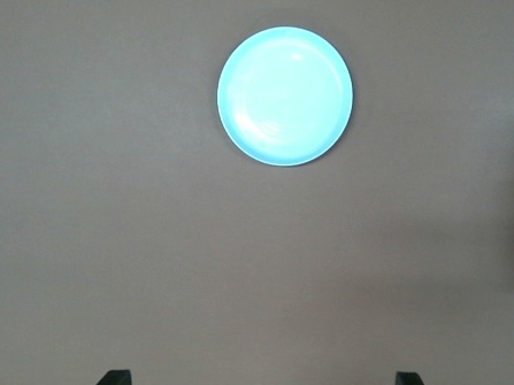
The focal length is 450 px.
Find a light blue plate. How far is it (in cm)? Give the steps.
Location: (285, 97)
Opposite edges: (285, 27), (285, 164)
Apparent span = 164 - 27 = 137 px
True span ≈ 18.6 cm
Distance from the camera = focal length × true span / apparent span = 450 × 18.6 / 137 = 61.1 cm
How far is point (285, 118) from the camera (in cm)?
62.6
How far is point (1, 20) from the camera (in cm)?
63.5
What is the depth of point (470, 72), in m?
0.610
